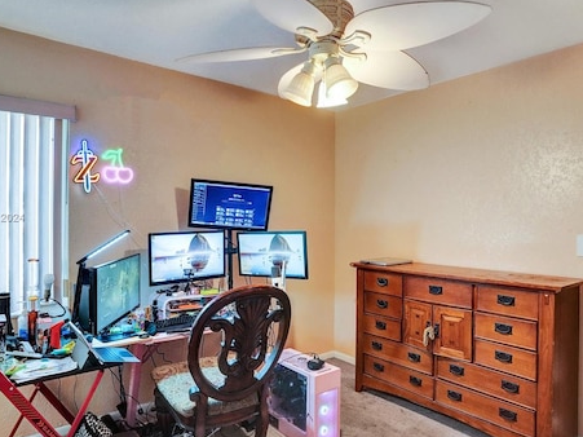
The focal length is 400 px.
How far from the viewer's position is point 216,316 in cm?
189

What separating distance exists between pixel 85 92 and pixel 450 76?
2.56 meters

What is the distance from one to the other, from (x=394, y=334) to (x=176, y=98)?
2321mm

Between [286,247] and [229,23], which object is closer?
[229,23]

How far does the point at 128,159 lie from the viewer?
8.82ft

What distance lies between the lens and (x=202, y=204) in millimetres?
2932

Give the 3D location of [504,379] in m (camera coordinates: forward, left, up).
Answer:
(2.35, -1.21, -0.92)

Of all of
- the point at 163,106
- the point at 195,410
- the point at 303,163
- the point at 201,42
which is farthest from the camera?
the point at 303,163

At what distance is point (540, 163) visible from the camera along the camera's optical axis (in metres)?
2.65

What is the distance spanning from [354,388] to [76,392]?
1.99 metres

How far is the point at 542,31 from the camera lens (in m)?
2.31

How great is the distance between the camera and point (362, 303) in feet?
10.2

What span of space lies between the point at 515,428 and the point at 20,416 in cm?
280

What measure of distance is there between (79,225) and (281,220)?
63.9 inches

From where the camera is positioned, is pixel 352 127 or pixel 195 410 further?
pixel 352 127

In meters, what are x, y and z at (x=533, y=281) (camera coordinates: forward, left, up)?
(2.31, -1.34, -0.35)

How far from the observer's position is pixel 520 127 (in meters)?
2.74

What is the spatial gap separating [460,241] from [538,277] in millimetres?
617

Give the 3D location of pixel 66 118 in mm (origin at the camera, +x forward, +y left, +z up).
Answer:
(2412, 1391, 618)

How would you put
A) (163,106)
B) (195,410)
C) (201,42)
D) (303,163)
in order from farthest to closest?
1. (303,163)
2. (163,106)
3. (201,42)
4. (195,410)

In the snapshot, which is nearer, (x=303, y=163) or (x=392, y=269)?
(x=392, y=269)

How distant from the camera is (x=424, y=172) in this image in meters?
3.26

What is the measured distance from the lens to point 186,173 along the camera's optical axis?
2.96 metres
